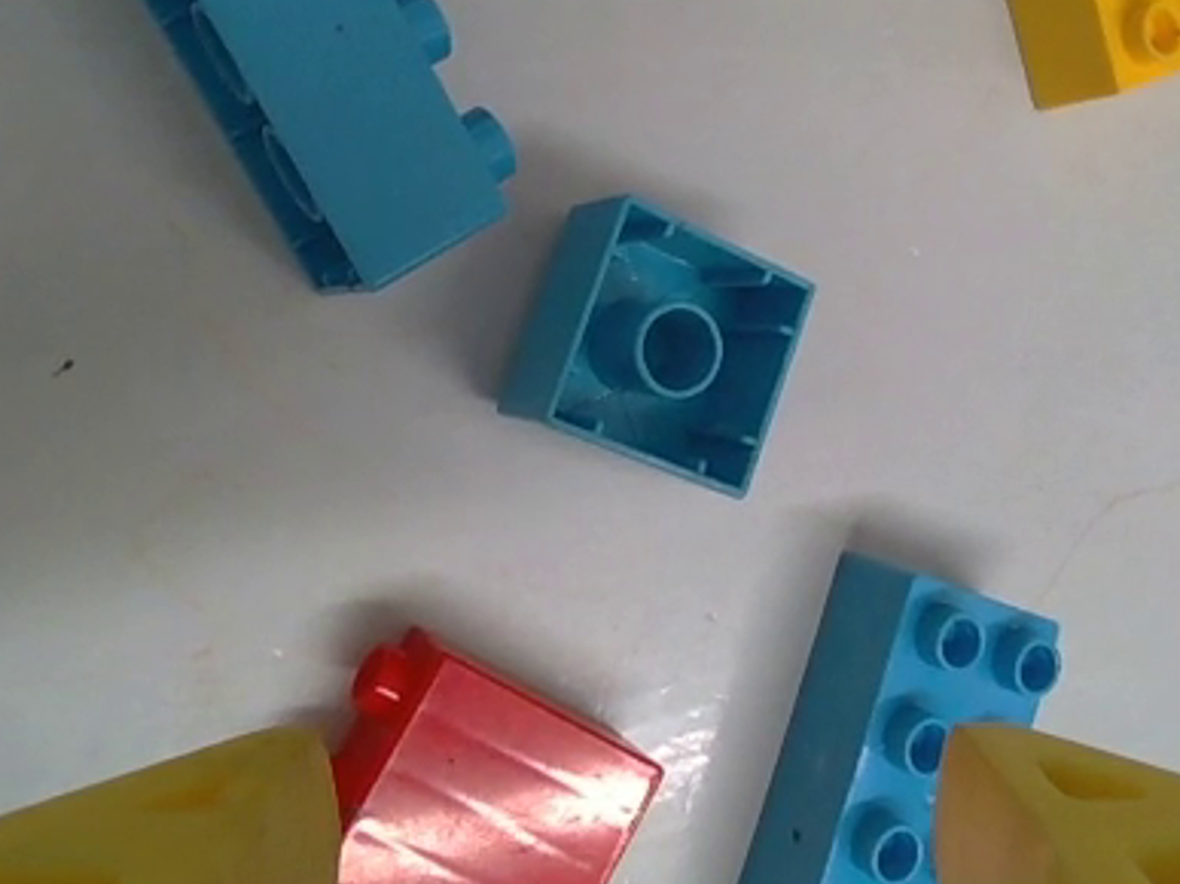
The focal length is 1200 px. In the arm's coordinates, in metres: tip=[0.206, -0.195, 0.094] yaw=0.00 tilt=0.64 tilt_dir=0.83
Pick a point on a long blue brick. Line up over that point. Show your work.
Long blue brick: pixel (278, 41)
Spot straight below the gripper: (378, 605)
Gap right in the picture ~ -0.018 m
Gap up in the picture ~ 0.068 m
Picture right, in the arm's axes = (cos(yaw), sin(yaw)) = (cos(0.00), sin(0.00)) = (1.000, 0.000)
Picture up, in the arm's axes = (-sin(yaw), cos(yaw)) = (0.000, 1.000)
Move = gap right * picture right + gap up * picture up = -0.018 * (1.000, 0.000) + 0.068 * (0.000, 1.000) = (-0.018, 0.068) m
New position = tip + move = (0.206, -0.195) + (-0.018, 0.068) = (0.188, -0.127) m
Length of the move = sqrt((-0.018)**2 + 0.068**2) = 0.070 m
Lined up before moving (within 0.02 m)? 0.070 >= 0.02, so no
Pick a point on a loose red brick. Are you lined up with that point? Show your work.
Loose red brick: pixel (501, 797)
Spot straight below the gripper: (378, 605)
Gap right in the picture ~ 0.012 m
Gap up in the picture ~ -0.024 m
Picture right, in the arm's axes = (cos(yaw), sin(yaw)) = (cos(0.00), sin(0.00)) = (1.000, 0.000)
Picture up, in the arm's axes = (-sin(yaw), cos(yaw)) = (0.000, 1.000)
Move = gap right * picture right + gap up * picture up = 0.012 * (1.000, 0.000) + (-0.024) * (0.000, 1.000) = (0.012, -0.024) m
New position = tip + move = (0.206, -0.195) + (0.012, -0.024) = (0.218, -0.219) m
Length of the move = sqrt(0.012**2 + (-0.024)**2) = 0.027 m
Lined up (within 0.02 m)? 0.027 >= 0.02, so no
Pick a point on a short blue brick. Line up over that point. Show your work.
Short blue brick: pixel (894, 818)
Spot straight below the gripper: (378, 605)
Gap right in the picture ~ 0.070 m
Gap up in the picture ~ -0.035 m
Picture right, in the arm's axes = (cos(yaw), sin(yaw)) = (cos(0.00), sin(0.00)) = (1.000, 0.000)
Picture up, in the arm's axes = (-sin(yaw), cos(yaw)) = (0.000, 1.000)
Move = gap right * picture right + gap up * picture up = 0.070 * (1.000, 0.000) + (-0.035) * (0.000, 1.000) = (0.070, -0.035) m
New position = tip + move = (0.206, -0.195) + (0.070, -0.035) = (0.276, -0.230) m
Length of the move = sqrt(0.070**2 + (-0.035)**2) = 0.078 m
Lined up before moving (within 0.02 m)? 0.078 >= 0.02, so no
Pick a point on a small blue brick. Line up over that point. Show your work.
Small blue brick: pixel (654, 345)
Spot straight below the gripper: (378, 605)
Gap right in the picture ~ 0.034 m
Gap up in the picture ~ 0.035 m
Picture right, in the arm's axes = (cos(yaw), sin(yaw)) = (cos(0.00), sin(0.00)) = (1.000, 0.000)
Picture up, in the arm's axes = (-sin(yaw), cos(yaw)) = (0.000, 1.000)
Move = gap right * picture right + gap up * picture up = 0.034 * (1.000, 0.000) + 0.035 * (0.000, 1.000) = (0.034, 0.035) m
New position = tip + move = (0.206, -0.195) + (0.034, 0.035) = (0.240, -0.160) m
Length of the move = sqrt(0.034**2 + 0.035**2) = 0.049 m
Lined up before moving (within 0.02 m)? 0.049 >= 0.02, so no
